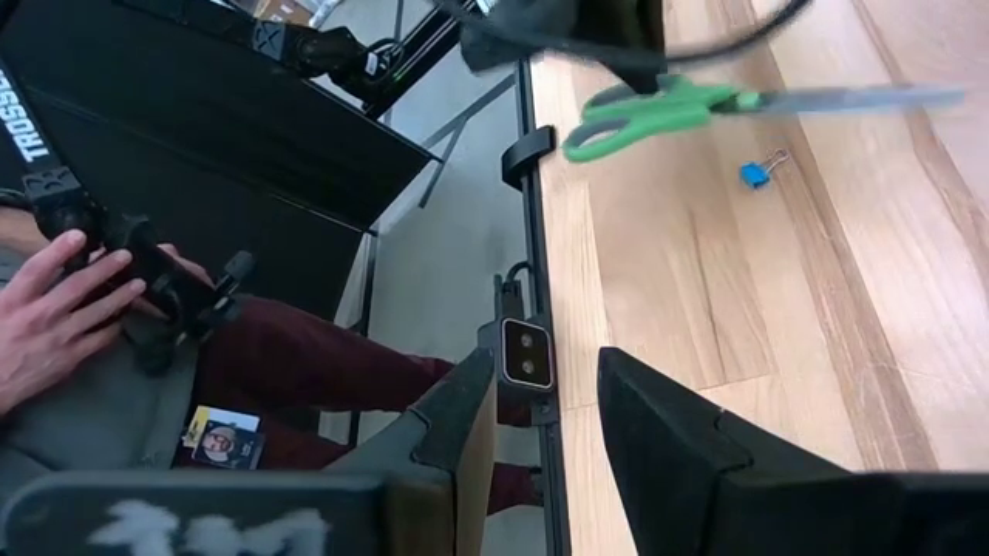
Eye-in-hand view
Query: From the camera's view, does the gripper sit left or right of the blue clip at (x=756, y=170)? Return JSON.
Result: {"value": "left"}
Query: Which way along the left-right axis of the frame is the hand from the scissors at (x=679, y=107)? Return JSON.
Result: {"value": "left"}
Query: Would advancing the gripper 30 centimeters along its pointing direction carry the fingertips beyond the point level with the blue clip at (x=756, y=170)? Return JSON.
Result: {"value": true}
